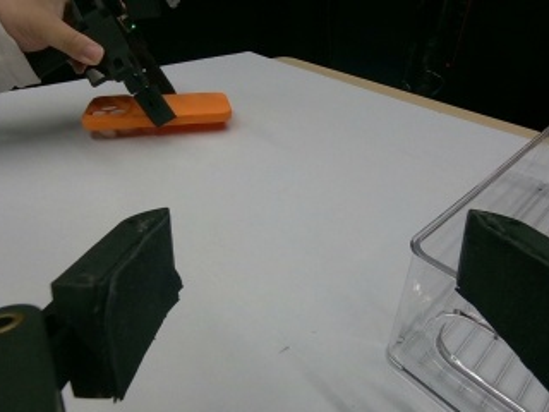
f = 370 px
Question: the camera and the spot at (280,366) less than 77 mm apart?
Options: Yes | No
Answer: No

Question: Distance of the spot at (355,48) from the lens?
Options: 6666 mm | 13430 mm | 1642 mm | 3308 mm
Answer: 1642 mm

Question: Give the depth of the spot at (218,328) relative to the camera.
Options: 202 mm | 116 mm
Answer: 202 mm

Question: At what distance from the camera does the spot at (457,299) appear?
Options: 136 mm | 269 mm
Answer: 136 mm

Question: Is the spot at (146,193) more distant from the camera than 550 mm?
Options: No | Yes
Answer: No

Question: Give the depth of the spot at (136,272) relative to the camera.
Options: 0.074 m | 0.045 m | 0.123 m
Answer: 0.074 m

